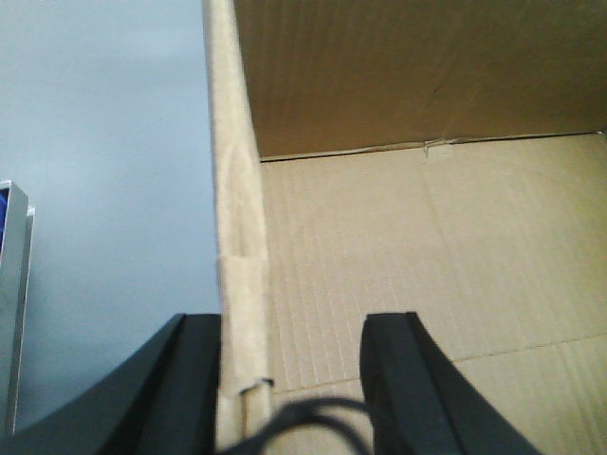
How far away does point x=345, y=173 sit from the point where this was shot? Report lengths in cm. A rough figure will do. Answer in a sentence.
I'd estimate 34cm.

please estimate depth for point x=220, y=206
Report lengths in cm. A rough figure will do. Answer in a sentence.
I'd say 9cm.

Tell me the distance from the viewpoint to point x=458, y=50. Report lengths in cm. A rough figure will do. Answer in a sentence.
It's 27cm away.

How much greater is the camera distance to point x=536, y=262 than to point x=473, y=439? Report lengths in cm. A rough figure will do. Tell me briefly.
Something like 26cm.

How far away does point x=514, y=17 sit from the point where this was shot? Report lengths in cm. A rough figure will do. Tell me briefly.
About 25cm from the camera.

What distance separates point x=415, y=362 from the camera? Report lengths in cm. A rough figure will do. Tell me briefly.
9cm from the camera.

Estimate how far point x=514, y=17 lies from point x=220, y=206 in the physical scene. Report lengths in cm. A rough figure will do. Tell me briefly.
About 22cm, straight-line.

